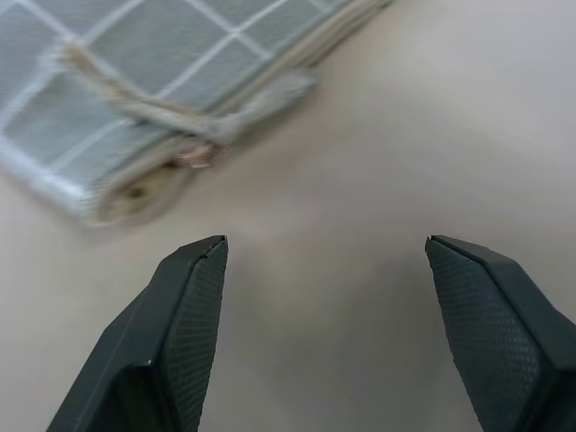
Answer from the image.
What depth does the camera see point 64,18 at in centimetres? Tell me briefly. Maybe 11.4 cm.
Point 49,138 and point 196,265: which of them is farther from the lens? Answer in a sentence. Point 49,138 is farther.
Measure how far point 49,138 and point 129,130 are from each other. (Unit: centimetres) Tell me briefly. Best guess: 2.5 cm.
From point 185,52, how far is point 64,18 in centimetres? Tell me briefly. About 3.8 cm, straight-line.
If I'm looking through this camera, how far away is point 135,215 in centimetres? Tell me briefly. Close to 11.3 cm.
